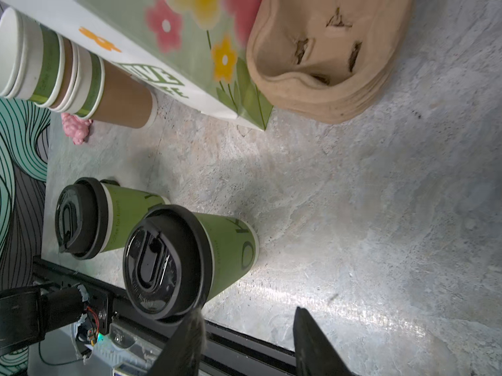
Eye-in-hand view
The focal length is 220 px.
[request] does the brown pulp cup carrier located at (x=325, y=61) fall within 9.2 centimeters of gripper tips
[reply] no
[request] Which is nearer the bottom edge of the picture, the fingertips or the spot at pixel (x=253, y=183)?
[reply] the fingertips
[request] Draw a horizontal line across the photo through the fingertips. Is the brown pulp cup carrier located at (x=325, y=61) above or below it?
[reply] above
